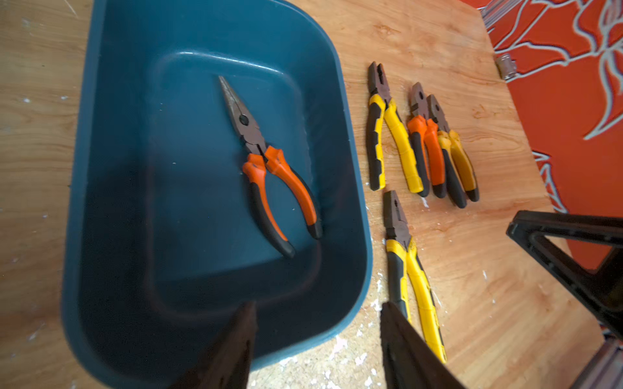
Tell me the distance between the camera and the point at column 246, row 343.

7.8cm

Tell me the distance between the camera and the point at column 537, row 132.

51.5cm

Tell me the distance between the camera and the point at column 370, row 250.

16.5cm

